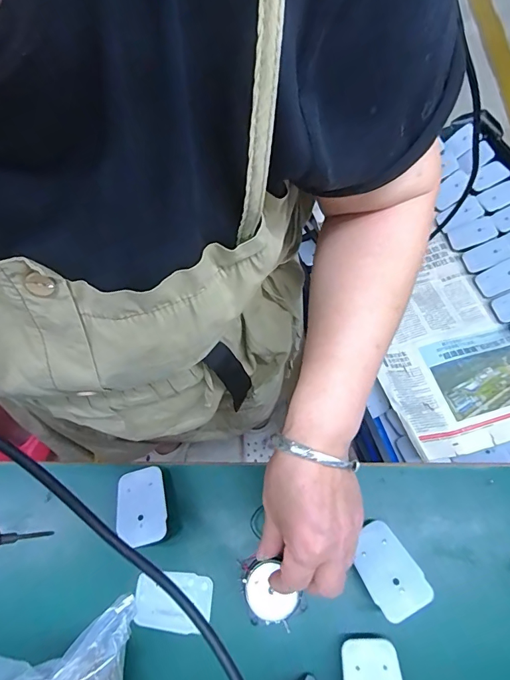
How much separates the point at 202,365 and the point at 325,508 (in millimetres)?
144

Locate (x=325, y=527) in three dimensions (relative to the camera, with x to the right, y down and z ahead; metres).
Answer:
(0.046, 0.122, 0.263)

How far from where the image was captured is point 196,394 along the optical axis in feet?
1.280

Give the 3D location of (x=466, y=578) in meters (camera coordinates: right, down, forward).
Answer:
(0.185, 0.209, 0.355)

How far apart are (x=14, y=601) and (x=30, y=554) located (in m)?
0.040

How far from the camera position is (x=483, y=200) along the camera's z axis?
27.87 inches

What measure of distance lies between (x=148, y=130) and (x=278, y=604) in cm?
35.2

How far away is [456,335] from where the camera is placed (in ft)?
2.029

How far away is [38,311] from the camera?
0.679 ft

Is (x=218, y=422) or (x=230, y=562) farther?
(x=218, y=422)

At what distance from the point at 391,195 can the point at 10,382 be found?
0.846 feet

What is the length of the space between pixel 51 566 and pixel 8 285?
356mm

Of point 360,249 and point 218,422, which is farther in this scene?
point 218,422

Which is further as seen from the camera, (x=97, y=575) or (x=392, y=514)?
(x=97, y=575)

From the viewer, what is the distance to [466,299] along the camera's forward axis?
65.8 centimetres

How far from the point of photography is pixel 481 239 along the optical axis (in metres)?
0.684

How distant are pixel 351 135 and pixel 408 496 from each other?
33.5cm

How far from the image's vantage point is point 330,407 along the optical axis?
0.905 ft

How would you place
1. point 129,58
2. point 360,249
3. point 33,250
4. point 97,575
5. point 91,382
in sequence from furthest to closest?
point 97,575 → point 360,249 → point 91,382 → point 33,250 → point 129,58

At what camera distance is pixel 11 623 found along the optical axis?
0.384 metres

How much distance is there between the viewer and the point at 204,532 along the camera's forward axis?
1.288ft

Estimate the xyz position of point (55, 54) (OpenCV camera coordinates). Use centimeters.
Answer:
(-6.2, -8.9, 12.6)

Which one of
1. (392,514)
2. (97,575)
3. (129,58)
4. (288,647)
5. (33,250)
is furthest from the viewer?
(97,575)
